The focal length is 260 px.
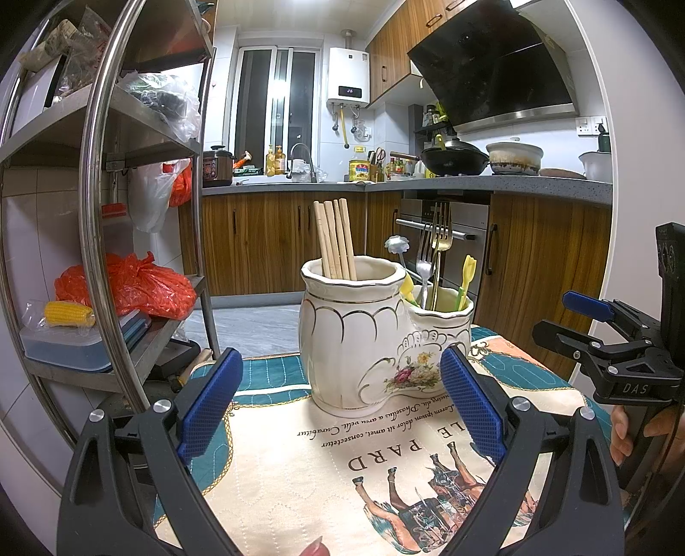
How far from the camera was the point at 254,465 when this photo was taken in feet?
0.513

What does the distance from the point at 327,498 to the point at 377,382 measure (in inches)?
3.95

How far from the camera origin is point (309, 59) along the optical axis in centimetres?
175.7

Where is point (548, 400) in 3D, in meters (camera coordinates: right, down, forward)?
(0.233, 0.133, 0.200)

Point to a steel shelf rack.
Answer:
[99, 213]

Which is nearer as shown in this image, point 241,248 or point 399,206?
point 399,206

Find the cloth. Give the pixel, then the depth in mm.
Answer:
[325,461], 167 mm

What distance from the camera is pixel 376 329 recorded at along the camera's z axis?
0.606 ft

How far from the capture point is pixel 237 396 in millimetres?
228

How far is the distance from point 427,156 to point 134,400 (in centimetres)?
137.5

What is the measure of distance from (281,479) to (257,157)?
2.254m

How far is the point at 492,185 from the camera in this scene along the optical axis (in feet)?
1.955

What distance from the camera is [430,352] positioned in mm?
213

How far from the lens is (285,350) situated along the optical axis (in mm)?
1211

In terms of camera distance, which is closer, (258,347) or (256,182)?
(258,347)

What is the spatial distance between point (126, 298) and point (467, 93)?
165.0cm

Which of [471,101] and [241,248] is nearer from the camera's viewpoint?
[471,101]

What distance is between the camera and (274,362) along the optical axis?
285 millimetres

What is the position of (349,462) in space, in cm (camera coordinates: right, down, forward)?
(0.8, 13.9, 16.7)
